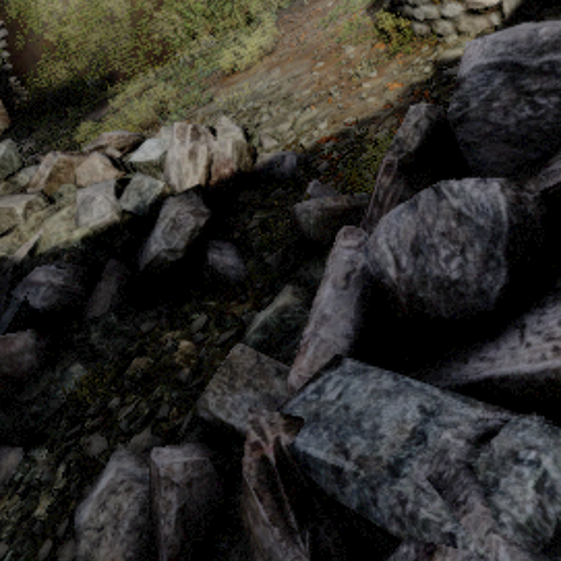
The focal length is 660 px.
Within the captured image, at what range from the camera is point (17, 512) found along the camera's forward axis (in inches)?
152

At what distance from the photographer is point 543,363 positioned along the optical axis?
2.11 metres

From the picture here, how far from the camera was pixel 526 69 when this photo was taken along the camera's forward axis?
2834 millimetres

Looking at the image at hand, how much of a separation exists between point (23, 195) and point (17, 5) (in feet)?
36.0

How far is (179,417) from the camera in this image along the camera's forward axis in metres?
3.78

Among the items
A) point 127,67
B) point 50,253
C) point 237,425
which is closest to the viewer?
point 237,425

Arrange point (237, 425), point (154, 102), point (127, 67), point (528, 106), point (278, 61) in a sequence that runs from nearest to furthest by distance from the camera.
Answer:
point (528, 106) → point (237, 425) → point (278, 61) → point (154, 102) → point (127, 67)

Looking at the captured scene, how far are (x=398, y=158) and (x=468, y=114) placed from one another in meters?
0.47

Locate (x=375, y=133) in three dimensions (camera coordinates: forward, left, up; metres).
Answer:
(4.68, -0.69, 1.07)

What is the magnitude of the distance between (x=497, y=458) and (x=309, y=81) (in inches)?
211

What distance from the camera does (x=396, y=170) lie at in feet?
10.8

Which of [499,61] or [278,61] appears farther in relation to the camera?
[278,61]

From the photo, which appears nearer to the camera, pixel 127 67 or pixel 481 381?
pixel 481 381

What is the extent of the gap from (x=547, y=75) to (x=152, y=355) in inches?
111

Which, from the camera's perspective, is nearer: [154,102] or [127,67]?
[154,102]

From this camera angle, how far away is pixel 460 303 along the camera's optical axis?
244cm

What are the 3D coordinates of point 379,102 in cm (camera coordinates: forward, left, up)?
(545, -84, 152)

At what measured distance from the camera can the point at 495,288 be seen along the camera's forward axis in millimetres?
2424

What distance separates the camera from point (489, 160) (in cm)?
290

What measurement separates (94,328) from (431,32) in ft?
12.8

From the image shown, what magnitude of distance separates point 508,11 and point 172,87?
5432mm

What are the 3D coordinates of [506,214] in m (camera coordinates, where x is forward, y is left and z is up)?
(2.42, -0.81, 0.26)

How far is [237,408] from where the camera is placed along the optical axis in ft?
10.6
